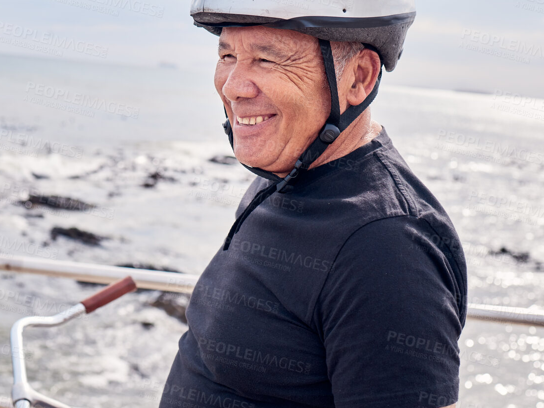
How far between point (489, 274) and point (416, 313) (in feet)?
51.4

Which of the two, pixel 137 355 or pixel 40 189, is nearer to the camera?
pixel 137 355

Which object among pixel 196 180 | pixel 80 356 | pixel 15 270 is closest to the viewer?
pixel 15 270

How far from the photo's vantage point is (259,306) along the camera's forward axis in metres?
1.44

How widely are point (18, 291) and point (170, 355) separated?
3688 millimetres

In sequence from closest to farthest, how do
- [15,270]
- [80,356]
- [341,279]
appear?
1. [341,279]
2. [15,270]
3. [80,356]

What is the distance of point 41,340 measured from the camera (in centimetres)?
908

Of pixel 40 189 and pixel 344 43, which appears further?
pixel 40 189

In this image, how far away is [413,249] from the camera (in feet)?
4.03

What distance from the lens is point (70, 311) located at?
6.10 ft

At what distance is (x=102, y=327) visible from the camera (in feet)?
31.9

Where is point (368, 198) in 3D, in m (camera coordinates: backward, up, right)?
(-1.35, 0.01, 0.20)

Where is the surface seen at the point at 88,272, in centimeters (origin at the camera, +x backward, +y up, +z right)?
(-275, -30, -80)

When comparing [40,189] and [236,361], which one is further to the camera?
[40,189]

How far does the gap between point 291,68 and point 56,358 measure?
7998mm

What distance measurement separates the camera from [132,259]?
13372 mm

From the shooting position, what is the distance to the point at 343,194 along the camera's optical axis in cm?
142

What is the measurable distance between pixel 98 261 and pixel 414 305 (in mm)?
12592

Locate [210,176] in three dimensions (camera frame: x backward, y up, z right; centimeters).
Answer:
(-2633, 113, -255)

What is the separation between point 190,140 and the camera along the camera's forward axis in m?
41.9

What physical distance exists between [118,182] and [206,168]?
20.1 ft

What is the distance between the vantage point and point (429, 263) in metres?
1.23

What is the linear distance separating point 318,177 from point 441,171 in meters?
39.2
